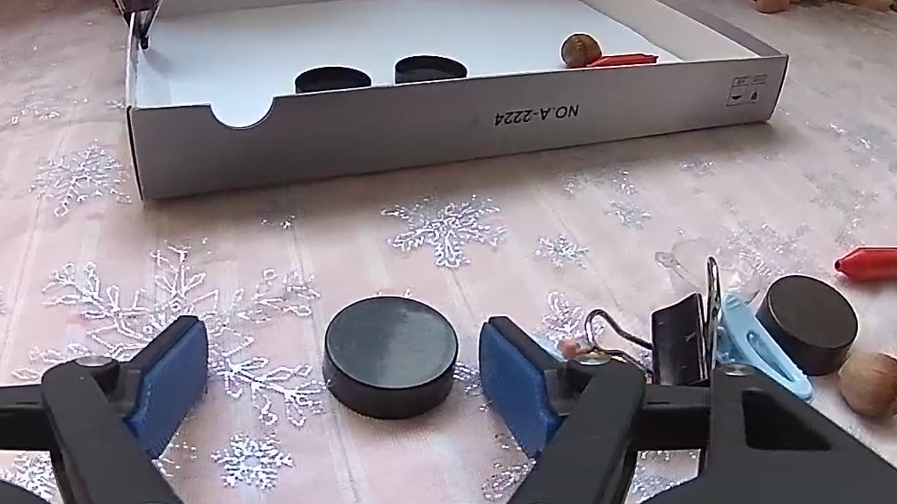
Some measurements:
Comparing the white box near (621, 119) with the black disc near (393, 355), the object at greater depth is the white box.
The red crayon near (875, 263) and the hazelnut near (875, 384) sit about 7.2 centimetres from each other.
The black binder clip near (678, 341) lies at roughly 14.1 centimetres from the camera.
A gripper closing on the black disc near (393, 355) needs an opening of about 3.2 centimetres.
